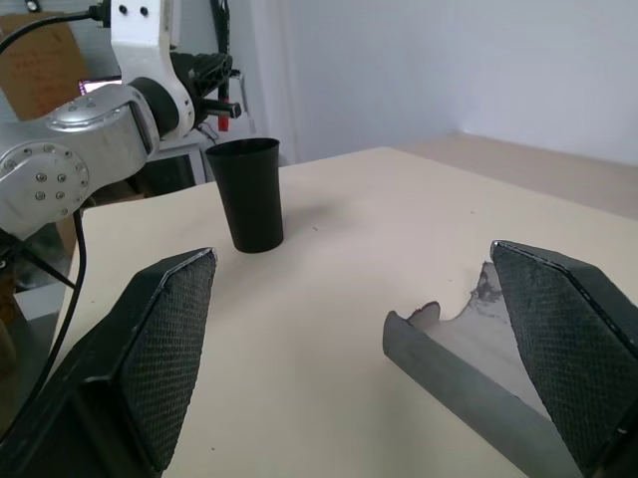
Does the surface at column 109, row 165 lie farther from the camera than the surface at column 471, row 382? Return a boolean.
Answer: True
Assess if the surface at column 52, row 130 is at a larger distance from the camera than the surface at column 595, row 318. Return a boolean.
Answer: True
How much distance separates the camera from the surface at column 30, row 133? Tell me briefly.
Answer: Its depth is about 235 millimeters.
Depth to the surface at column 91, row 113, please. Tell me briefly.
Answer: Estimated at 257 millimeters.
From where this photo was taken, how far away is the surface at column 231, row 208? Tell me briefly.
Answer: Around 430 millimeters.
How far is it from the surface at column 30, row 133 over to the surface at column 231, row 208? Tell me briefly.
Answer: About 213 millimeters.
